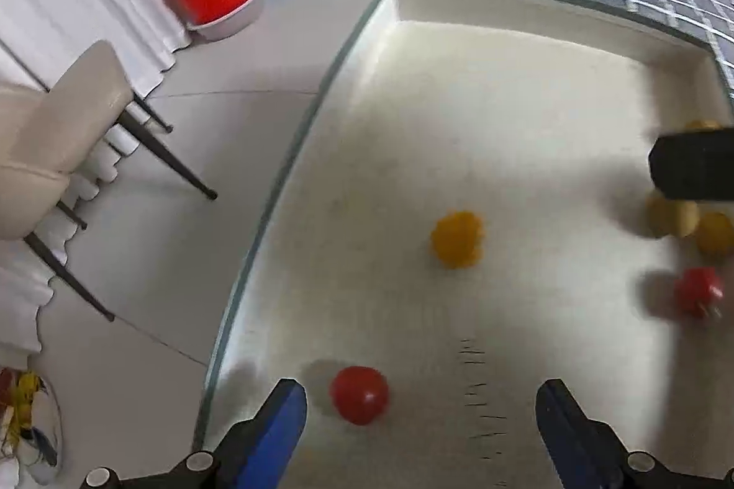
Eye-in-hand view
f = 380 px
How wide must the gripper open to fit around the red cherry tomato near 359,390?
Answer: About 2.0 centimeters.
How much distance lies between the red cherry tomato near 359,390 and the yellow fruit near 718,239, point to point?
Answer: About 16.8 centimeters.
